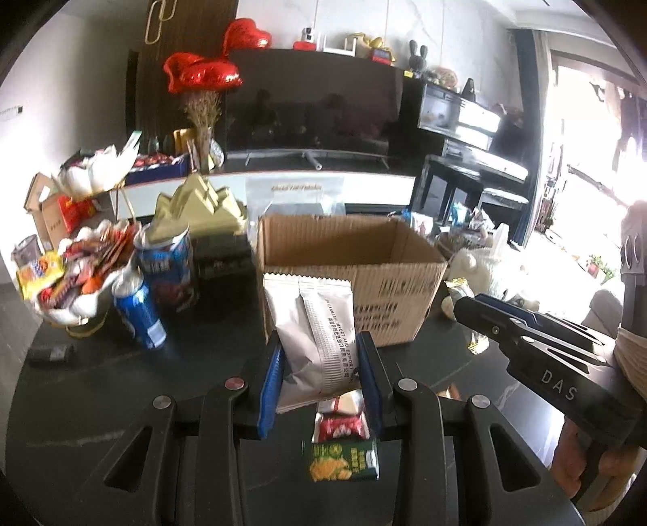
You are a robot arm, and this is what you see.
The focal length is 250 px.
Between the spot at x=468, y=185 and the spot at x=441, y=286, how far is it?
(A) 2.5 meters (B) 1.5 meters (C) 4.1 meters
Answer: (B)
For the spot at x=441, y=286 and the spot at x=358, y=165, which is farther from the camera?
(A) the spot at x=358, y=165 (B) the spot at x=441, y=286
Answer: (A)
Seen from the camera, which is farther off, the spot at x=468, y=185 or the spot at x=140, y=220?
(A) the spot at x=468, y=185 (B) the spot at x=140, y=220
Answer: (A)
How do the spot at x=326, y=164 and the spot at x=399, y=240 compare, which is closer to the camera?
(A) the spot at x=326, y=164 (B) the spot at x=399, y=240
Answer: (B)
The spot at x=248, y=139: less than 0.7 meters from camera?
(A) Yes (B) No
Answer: (B)
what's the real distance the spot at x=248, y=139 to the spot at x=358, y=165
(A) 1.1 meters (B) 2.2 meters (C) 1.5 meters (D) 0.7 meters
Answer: (D)
